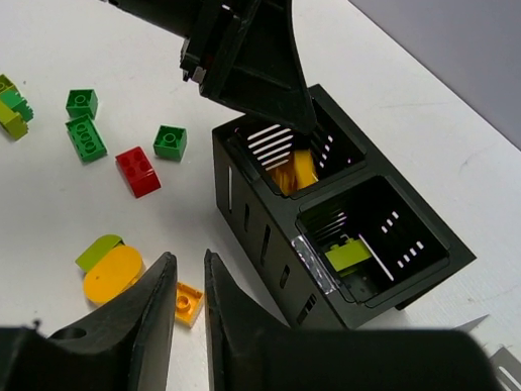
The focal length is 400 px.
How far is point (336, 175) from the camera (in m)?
0.301
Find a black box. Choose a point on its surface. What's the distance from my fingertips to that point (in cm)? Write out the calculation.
Where the fingertips would meet: at (190, 262), depth ≈ 14.9 cm
Black box: at (360, 201), depth ≈ 33.0 cm
Forward = object depth - fingertip depth = 33.0 - 14.9 = 18.1 cm
Right of the fingertips ≈ 13.5 cm
Down from the fingertips ≈ -3.0 cm
Total distance = √(forward² + right² + down²) = √(18.1² + 13.5² + (-3.0)²) = 22.8 cm
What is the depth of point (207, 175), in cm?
46.4
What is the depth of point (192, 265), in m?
0.412
